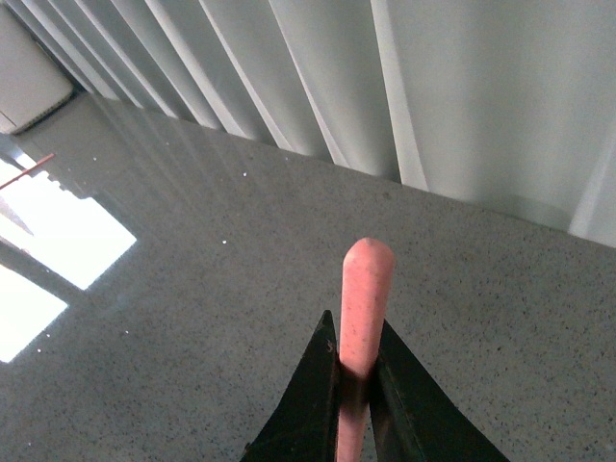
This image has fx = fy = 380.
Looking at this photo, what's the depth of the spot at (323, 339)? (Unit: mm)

Its depth is about 85 millimetres.

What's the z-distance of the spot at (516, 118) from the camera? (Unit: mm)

I'd estimate 372 millimetres.

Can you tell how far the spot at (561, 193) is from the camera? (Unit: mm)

The depth is 392 millimetres.

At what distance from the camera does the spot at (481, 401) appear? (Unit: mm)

319 millimetres or so.

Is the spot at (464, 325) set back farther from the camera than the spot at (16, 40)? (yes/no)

no

